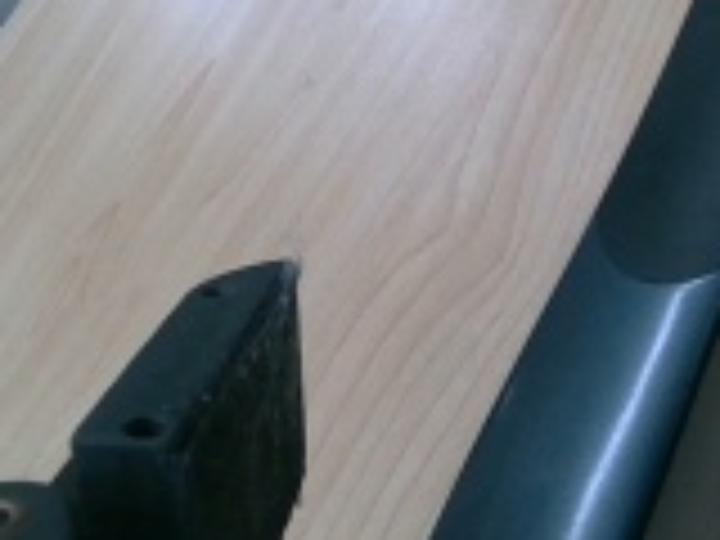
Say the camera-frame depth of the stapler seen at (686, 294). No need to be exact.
14 cm
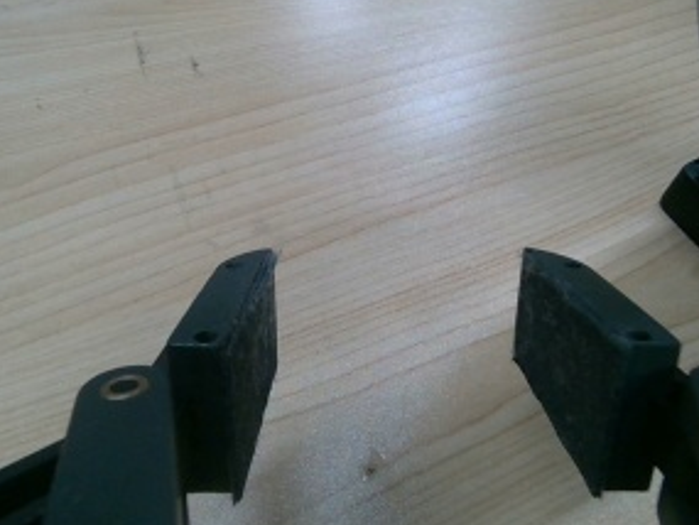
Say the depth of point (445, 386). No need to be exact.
14 cm
